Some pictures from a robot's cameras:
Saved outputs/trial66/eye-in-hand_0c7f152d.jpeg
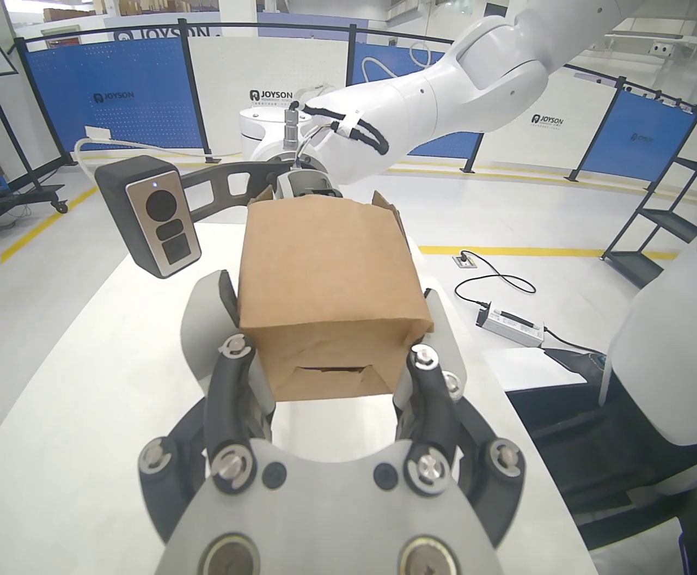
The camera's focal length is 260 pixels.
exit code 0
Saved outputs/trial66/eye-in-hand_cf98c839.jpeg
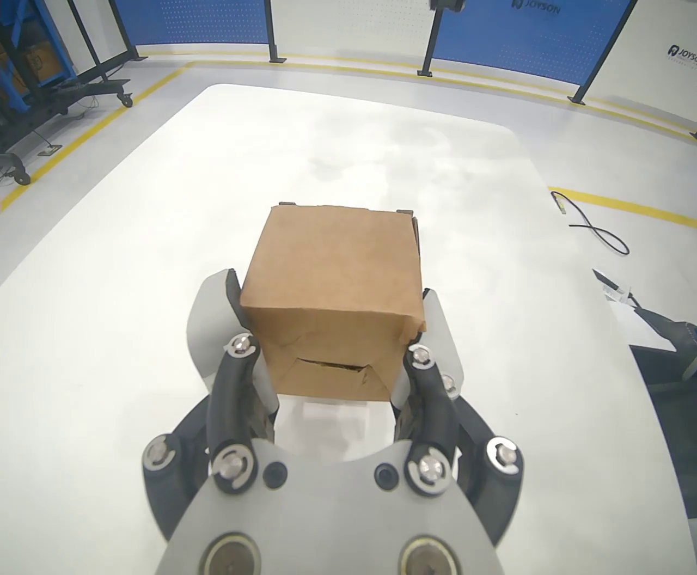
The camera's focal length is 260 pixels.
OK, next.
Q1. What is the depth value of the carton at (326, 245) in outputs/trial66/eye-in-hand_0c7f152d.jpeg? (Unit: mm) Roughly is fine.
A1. 120

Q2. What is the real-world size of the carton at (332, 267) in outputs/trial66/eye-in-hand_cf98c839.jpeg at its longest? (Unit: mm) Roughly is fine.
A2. 104

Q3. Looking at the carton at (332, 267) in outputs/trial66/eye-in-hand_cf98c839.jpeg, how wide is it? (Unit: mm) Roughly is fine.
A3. 72

